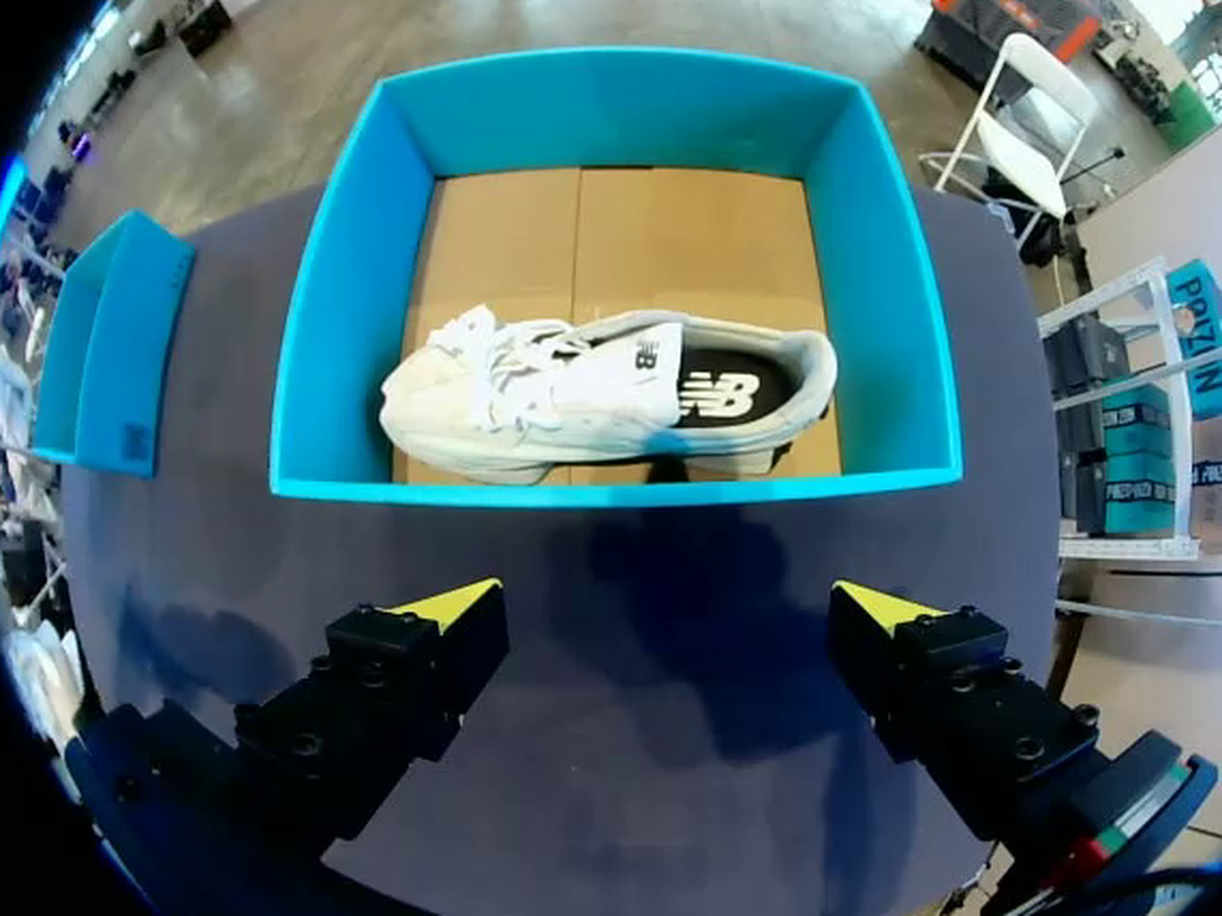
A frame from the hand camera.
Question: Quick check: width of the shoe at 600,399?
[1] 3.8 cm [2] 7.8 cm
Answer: 2

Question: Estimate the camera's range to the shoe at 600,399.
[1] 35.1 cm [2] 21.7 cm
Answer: 2

